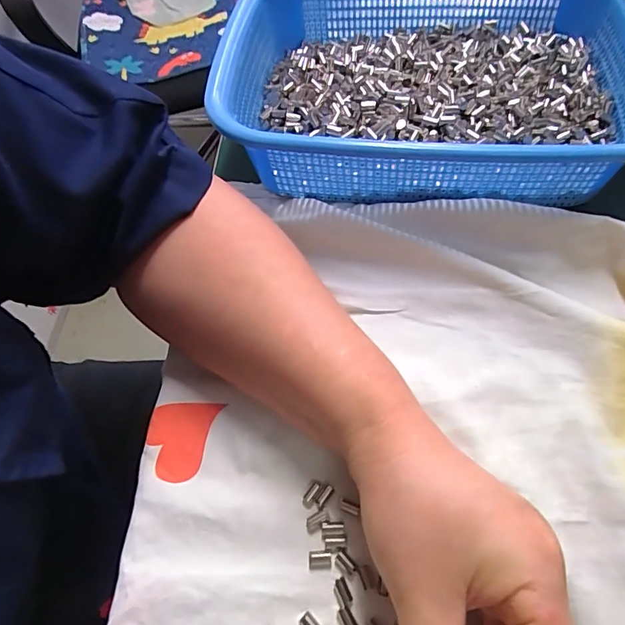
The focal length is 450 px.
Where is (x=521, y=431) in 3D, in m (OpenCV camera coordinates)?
(0.113, 0.064, 0.236)

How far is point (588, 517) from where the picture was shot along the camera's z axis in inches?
8.44

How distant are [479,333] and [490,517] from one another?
127mm

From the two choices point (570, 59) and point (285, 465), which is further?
point (570, 59)

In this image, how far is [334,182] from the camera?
294mm

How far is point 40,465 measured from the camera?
0.698ft

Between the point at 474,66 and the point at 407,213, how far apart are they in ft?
0.460

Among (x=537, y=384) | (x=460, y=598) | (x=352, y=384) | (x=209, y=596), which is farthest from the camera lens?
(x=537, y=384)

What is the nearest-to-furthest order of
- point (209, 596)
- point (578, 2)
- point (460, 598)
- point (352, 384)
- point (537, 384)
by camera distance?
point (460, 598) → point (352, 384) → point (209, 596) → point (537, 384) → point (578, 2)

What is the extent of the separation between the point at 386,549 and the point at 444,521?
0.026 m

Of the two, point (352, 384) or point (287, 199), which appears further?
point (287, 199)

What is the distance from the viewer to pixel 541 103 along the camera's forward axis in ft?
0.992

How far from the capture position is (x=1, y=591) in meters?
0.209

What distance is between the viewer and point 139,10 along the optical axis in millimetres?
1074

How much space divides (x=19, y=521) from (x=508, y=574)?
0.199 m

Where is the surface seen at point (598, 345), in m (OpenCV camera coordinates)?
(0.162, 0.018, 0.240)

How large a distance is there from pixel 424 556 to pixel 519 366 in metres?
0.132

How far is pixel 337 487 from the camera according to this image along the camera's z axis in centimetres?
23.6

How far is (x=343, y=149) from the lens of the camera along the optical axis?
0.246 meters

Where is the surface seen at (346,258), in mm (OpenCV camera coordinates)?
(23, -36, 292)

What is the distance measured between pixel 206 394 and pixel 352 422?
0.104 meters

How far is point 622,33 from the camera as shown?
293mm

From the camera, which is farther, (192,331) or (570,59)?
(570,59)
